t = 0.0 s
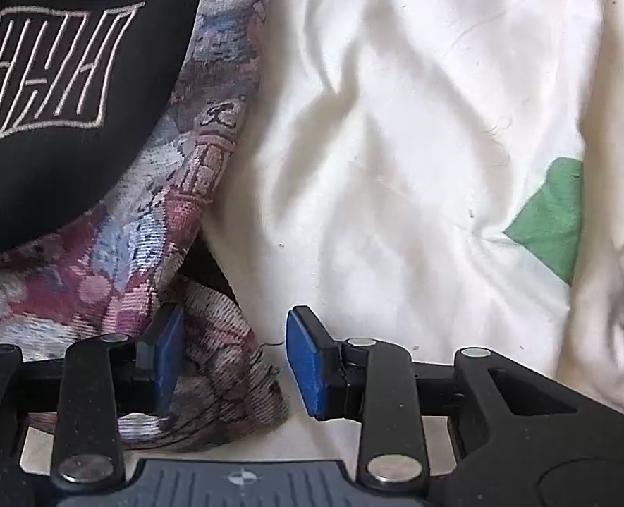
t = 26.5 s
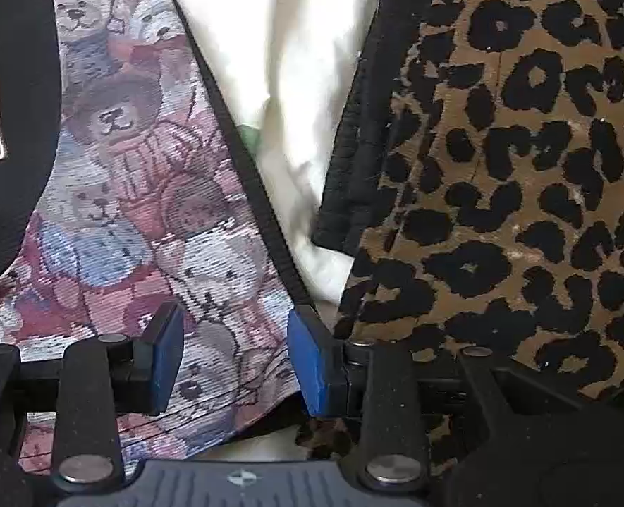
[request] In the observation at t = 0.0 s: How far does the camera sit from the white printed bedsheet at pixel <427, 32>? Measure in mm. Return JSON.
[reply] {"value_mm": 197}
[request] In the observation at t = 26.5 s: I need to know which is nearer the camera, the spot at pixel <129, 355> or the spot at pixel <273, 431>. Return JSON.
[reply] {"value": "spot at pixel <129, 355>"}
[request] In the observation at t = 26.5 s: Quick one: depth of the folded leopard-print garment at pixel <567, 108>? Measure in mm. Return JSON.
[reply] {"value_mm": 184}
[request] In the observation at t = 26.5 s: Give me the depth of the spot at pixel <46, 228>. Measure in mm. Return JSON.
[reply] {"value_mm": 195}
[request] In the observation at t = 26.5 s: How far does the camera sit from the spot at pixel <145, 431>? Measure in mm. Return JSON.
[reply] {"value_mm": 181}
